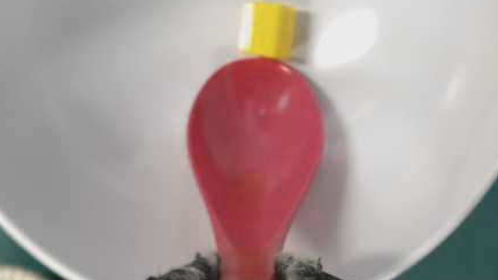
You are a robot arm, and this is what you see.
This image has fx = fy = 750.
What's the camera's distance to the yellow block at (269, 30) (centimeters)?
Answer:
About 21.5 centimeters
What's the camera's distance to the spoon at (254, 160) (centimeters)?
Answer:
About 20.6 centimeters
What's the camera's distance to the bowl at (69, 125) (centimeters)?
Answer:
About 21.7 centimeters
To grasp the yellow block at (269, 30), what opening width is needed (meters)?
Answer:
About 0.017 meters
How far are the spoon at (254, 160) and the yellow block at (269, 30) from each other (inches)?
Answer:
About 1.6 inches
